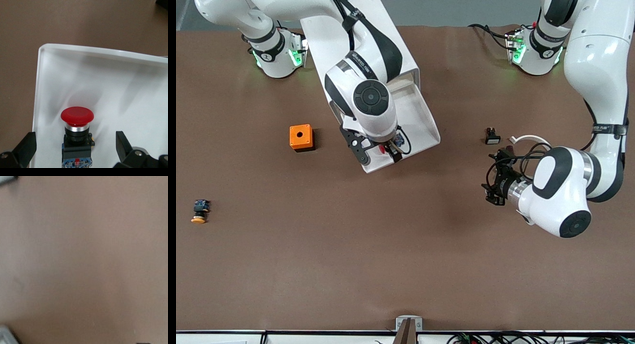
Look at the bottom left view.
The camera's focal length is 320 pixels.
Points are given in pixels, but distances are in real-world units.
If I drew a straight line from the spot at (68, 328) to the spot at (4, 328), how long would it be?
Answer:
About 13.6cm.
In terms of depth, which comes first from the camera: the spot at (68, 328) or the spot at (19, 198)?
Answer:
The spot at (19, 198).
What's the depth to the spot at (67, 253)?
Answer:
About 36.9cm.
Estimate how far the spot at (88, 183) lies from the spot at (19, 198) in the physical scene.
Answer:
About 10.1cm.
